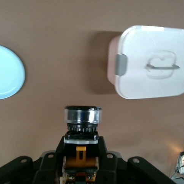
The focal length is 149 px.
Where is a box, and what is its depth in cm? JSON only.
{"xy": [158, 61], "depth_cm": 50.4}
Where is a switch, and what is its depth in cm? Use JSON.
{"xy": [81, 152], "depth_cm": 13.0}
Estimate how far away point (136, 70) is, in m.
0.49
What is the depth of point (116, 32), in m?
0.59
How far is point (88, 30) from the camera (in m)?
0.56
